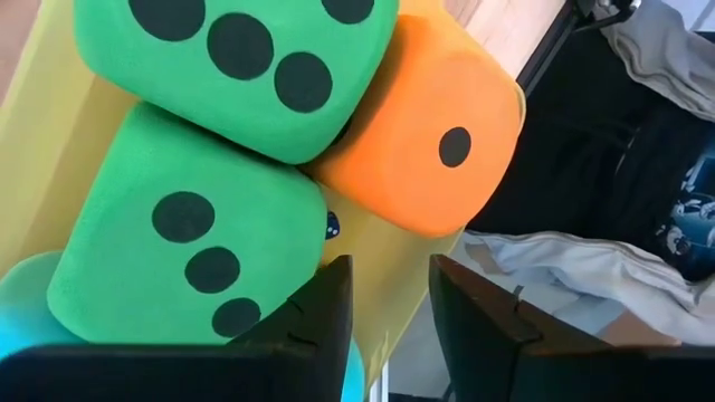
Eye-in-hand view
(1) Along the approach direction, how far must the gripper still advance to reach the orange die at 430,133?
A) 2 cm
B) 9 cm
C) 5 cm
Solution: C
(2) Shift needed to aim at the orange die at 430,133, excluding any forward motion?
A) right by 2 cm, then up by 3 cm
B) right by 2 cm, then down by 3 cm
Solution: A
